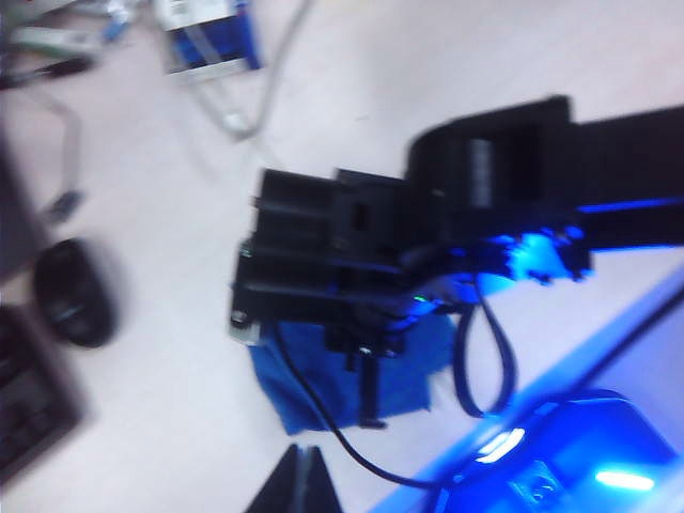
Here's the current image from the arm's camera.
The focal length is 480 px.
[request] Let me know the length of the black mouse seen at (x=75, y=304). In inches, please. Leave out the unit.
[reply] 4.2
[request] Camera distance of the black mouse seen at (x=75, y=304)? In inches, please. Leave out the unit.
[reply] 17.1
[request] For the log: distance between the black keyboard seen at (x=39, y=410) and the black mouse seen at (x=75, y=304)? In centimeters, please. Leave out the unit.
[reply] 9.5
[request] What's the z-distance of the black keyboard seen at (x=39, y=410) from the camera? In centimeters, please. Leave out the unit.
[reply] 41.8
